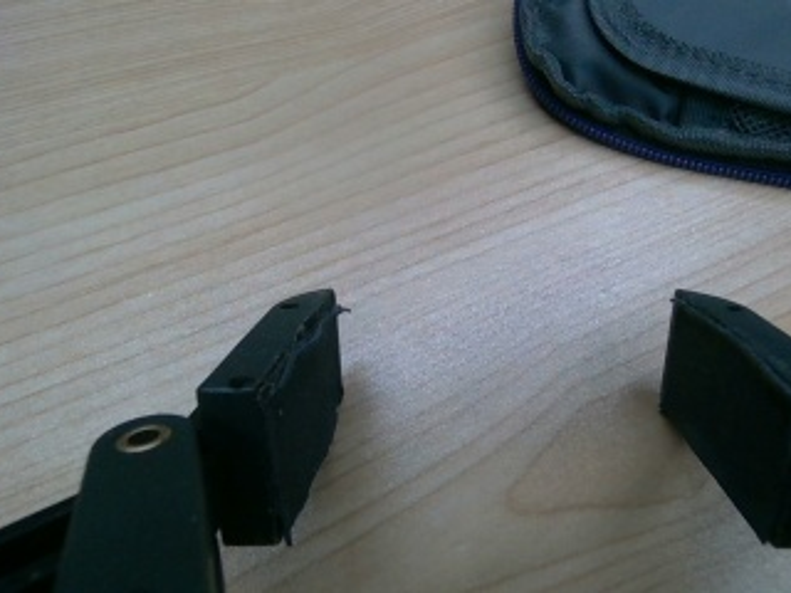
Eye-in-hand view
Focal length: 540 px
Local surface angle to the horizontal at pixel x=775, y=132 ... 10°
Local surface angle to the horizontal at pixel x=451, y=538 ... 0°
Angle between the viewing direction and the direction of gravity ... 31°
